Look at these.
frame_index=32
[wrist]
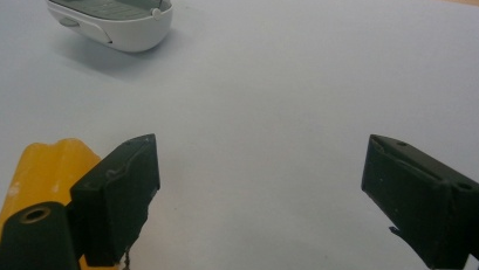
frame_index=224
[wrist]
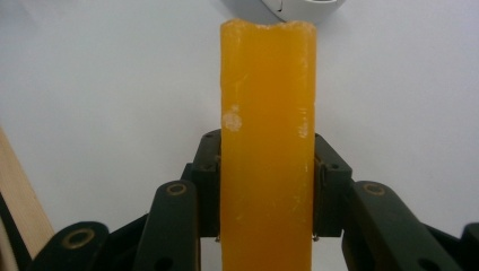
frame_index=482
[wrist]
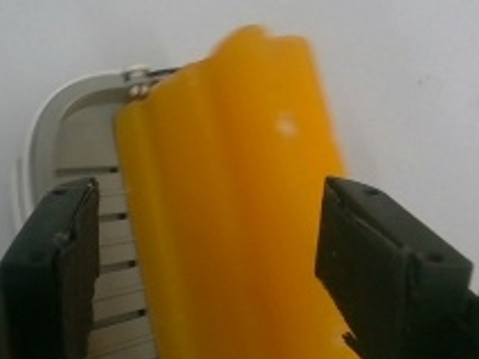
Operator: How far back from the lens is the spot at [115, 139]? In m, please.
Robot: The image puts the spot at [115, 139] at a depth of 0.180 m.
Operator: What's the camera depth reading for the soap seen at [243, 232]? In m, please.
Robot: From where the picture was taken, the soap seen at [243, 232] is about 0.159 m away.
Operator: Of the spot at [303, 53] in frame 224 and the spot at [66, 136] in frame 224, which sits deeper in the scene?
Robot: Of the two, the spot at [303, 53] in frame 224 and the spot at [66, 136] in frame 224, the farther is the spot at [66, 136] in frame 224.
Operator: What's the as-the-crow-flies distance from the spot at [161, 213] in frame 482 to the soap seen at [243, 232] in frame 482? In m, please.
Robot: The Euclidean distance from the spot at [161, 213] in frame 482 to the soap seen at [243, 232] in frame 482 measures 0.031 m.
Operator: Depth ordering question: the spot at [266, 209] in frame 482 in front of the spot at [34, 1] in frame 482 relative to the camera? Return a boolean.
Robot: True
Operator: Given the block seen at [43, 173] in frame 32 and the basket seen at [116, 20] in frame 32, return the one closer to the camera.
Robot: Of the block seen at [43, 173] in frame 32 and the basket seen at [116, 20] in frame 32, the lower depth value goes to the block.
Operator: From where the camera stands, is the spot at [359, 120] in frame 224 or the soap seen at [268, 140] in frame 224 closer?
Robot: Weighing the spot at [359, 120] in frame 224 against the soap seen at [268, 140] in frame 224 for camera distance, the nearer is the soap seen at [268, 140] in frame 224.
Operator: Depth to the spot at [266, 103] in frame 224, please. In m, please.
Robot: In camera coordinates, the spot at [266, 103] in frame 224 has a depth of 0.080 m.
